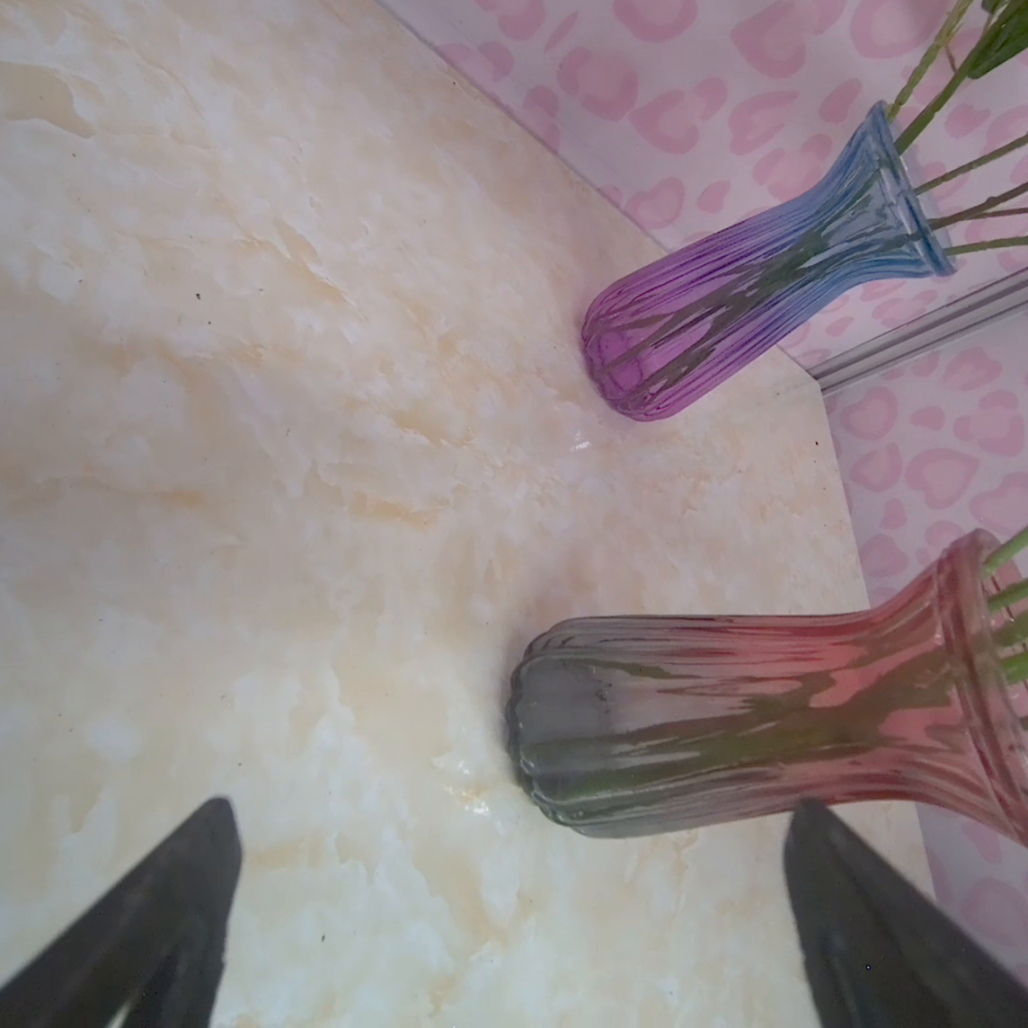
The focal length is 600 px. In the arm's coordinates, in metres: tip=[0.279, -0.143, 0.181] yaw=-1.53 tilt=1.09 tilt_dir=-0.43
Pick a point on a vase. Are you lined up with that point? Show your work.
Vase: pixel (741, 725)
Going straight down, the gripper lands at: (168, 818)
Gap right in the image: about 0.168 m
Gap up in the image: about 0.028 m
Image right, in the arm's axes = (cos(yaw), sin(yaw)) = (cos(-1.53), sin(-1.53)) = (0.041, -0.999)
Image up, in the arm's axes = (-sin(yaw), cos(yaw)) = (0.999, 0.041)
Move = gap right * image right + gap up * image up = 0.168 * (0.041, -0.999) + 0.028 * (0.999, 0.041) = (0.035, -0.167) m
Goal = tip + move = (0.279, -0.143) + (0.035, -0.167) = (0.314, -0.310) m
Distance to move = sqrt(0.035^2 + (-0.167)^2) = 0.171 m
Lined up (within 0.02 m)? 0.171 >= 0.02, so no
